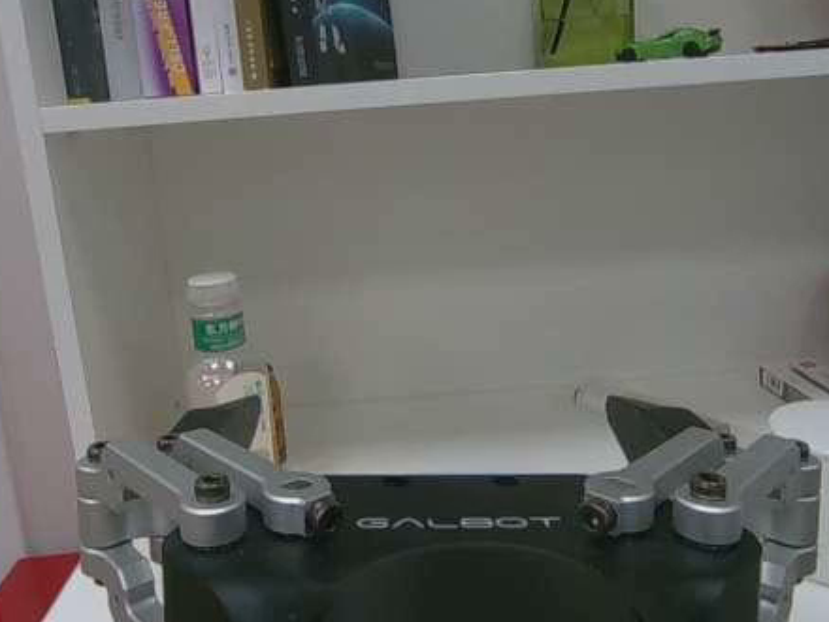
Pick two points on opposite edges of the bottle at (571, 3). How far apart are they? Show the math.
Actual size ≈ 9.2 cm
Edges: (535, 5), (633, 1)
Apparent size = sqrt((633 - 535)^2 + (5 - 1)^2) = 98 px
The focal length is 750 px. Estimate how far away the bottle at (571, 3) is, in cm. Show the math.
Distance = focal length * actual size / apparent size = 750 * 9.2 / 98 = 70.4 cm
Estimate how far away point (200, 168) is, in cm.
76.5
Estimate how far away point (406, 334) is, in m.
0.81
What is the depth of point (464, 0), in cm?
73.5
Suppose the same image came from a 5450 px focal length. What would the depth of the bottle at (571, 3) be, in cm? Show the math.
Distance = focal length * actual size / apparent size = 5450 * 9.2 / 98 = 511.6 cm
